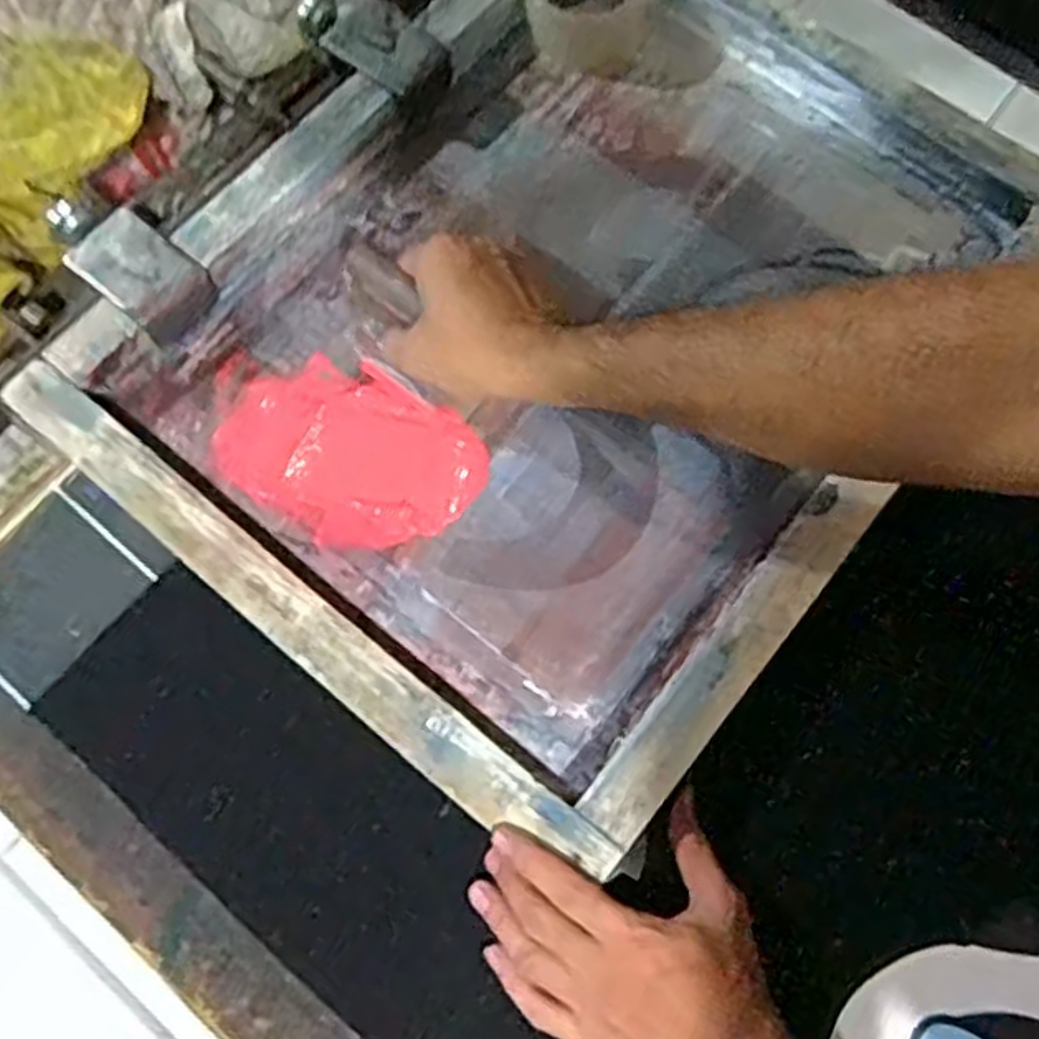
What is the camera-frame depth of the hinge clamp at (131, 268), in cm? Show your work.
Edge pixels: (88, 229), (198, 322)
True size across the view ≈ 9.5 cm
Size in the image = √((198 − 88)² + (322 − 229)²) = 144 px
Focal length ≈ 940 px
Depth = focal length × true size ÷ size in the image = 940 × 9.5 ÷ 144 = 62.0 cm
